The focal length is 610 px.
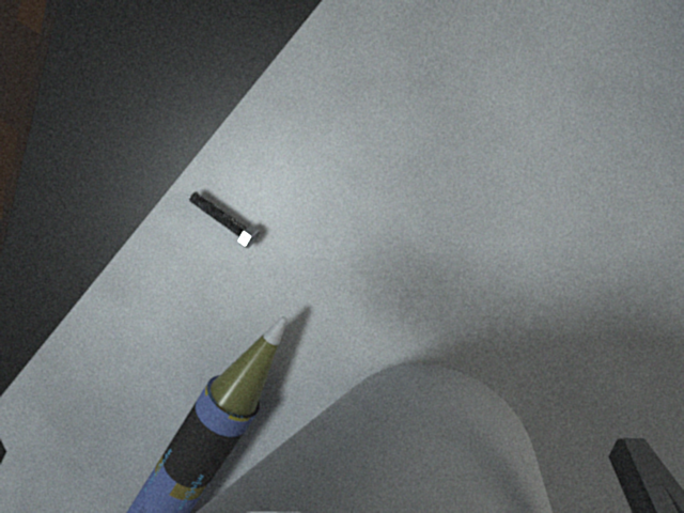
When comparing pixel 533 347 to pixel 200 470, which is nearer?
pixel 533 347

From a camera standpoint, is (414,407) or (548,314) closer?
(414,407)

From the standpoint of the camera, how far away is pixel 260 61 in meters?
0.176

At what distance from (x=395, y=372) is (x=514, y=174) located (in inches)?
2.51

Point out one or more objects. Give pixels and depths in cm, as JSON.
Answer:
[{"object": "marker", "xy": [210, 431], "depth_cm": 18.6}, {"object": "bolt", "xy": [226, 220], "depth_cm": 18.4}]

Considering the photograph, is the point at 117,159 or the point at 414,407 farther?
the point at 117,159

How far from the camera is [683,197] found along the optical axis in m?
0.150

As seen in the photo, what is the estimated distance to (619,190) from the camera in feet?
0.506

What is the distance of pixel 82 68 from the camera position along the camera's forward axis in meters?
0.194

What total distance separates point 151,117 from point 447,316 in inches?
4.31

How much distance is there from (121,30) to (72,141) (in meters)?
0.040

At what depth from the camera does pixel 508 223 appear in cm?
16.4

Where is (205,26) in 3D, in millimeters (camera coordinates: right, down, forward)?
(-40, -68, 178)

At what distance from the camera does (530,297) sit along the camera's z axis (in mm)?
167

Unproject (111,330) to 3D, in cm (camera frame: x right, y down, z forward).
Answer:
(-8.0, 2.6, 21.2)

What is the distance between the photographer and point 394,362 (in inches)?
7.20

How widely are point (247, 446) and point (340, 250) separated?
0.077m

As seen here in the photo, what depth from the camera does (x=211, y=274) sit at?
0.195m
